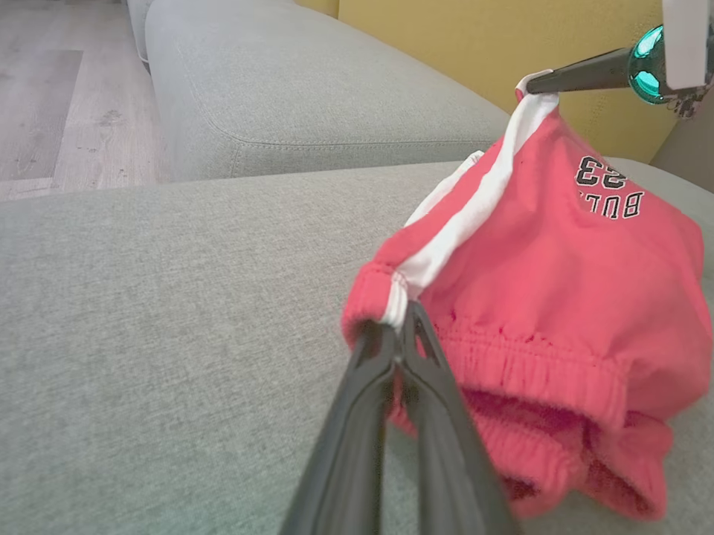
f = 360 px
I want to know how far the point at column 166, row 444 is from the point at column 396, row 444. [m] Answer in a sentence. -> The estimated distance from the point at column 396, row 444 to the point at column 166, row 444 is 0.075 m.
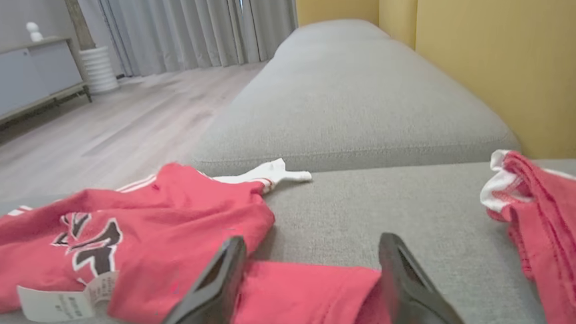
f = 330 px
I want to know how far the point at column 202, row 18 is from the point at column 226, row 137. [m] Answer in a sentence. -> The estimated distance from the point at column 226, row 137 to the point at column 202, row 18 is 3.245 m.
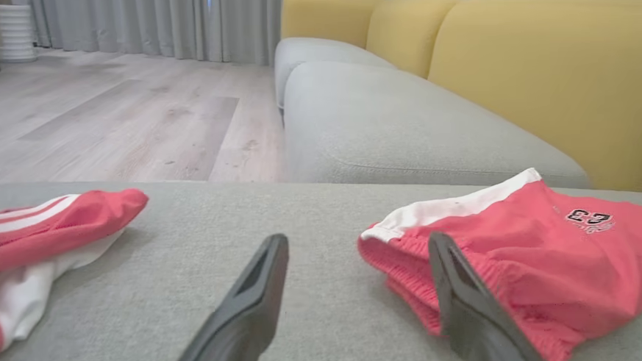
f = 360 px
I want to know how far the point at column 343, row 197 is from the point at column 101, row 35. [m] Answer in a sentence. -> The estimated distance from the point at column 101, row 35 to the point at column 343, row 197 is 3.631 m.
